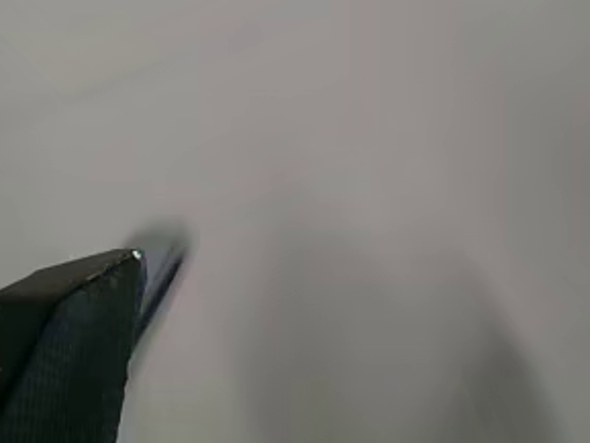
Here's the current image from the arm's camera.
The z-distance from the camera to the spot at pixel (415, 364) is 12.9 cm.
The estimated depth of the spot at pixel (386, 382) from the camera is 12.8 cm.
The camera sees the spot at pixel (233, 264) at a depth of 14.2 cm.
Along the camera's viewing axis, the spot at pixel (286, 315) is 13.6 cm out.
The distance of the spot at pixel (233, 264) from the spot at pixel (256, 301) is about 0.8 cm.
The distance between the lens and the spot at pixel (168, 341) is 13.4 cm.
Measured point to point, the spot at pixel (215, 241) and the spot at pixel (286, 315) are 2.0 cm apart.
Measured in 3D, the distance from the spot at pixel (415, 364) to the spot at pixel (168, 341) is 4.1 cm.
